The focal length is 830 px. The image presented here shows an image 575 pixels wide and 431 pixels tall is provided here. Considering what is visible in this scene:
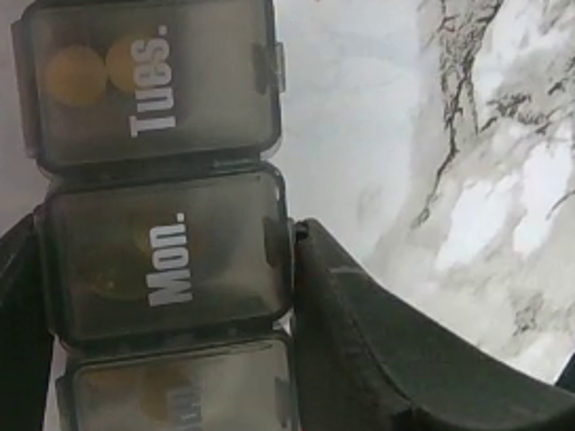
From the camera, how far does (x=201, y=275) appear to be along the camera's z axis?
132mm

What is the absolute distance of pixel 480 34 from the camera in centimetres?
17.9

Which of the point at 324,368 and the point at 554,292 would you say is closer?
the point at 324,368

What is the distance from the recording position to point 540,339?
209mm

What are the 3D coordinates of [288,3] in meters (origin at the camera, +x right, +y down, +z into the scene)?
(0.000, -0.041, 0.158)

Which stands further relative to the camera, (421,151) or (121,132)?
(421,151)

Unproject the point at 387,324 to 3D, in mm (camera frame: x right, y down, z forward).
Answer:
(11, 12, 98)

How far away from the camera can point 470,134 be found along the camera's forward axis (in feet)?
0.606

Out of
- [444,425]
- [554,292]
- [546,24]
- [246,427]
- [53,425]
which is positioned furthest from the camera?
[554,292]

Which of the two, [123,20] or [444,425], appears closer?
[444,425]

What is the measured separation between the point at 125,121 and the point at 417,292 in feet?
0.300

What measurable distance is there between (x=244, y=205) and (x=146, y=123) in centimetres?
2.0

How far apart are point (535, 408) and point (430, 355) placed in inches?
0.69

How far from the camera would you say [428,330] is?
9.7cm

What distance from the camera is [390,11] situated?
16.8cm

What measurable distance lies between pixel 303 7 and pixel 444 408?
0.105 metres

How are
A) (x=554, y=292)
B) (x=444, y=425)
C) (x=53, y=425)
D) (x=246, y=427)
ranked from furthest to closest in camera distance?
1. (x=554, y=292)
2. (x=53, y=425)
3. (x=246, y=427)
4. (x=444, y=425)

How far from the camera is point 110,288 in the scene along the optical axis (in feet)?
0.425

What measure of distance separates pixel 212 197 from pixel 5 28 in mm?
48

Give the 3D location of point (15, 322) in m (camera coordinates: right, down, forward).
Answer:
(-0.036, 0.014, 0.109)

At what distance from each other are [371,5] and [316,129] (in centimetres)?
2.7

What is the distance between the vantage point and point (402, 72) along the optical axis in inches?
6.82

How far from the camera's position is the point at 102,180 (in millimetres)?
127
